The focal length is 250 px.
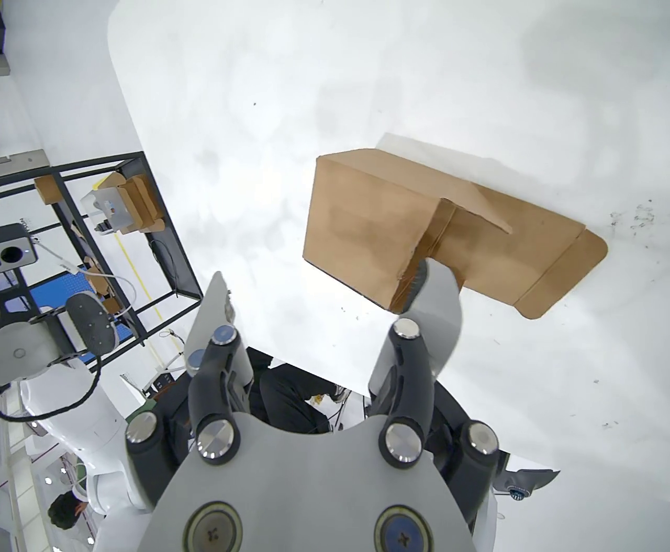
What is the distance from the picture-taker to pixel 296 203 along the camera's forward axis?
292mm

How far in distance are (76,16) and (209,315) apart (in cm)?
263.3

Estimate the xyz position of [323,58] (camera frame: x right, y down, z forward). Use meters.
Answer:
(0.006, -0.180, 0.200)

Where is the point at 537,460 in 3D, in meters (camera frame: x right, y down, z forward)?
(0.252, 0.212, 0.258)

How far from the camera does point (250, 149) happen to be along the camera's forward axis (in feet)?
0.964

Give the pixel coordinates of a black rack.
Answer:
[169, 231]

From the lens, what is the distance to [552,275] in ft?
0.550

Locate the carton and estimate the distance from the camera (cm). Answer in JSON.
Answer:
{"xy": [366, 225], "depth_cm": 15.3}

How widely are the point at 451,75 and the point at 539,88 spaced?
0.055 metres

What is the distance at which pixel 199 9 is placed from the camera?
0.239 meters

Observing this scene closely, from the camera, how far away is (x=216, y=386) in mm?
75

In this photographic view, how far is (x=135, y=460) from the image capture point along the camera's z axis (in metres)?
0.065

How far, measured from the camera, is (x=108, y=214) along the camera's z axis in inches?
43.97

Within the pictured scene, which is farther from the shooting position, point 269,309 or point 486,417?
point 269,309

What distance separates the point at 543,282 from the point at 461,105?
14.0cm

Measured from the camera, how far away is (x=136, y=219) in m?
1.171

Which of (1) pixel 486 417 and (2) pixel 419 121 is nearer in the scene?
(2) pixel 419 121

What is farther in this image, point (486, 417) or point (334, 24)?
point (486, 417)

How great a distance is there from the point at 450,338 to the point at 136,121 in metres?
0.537
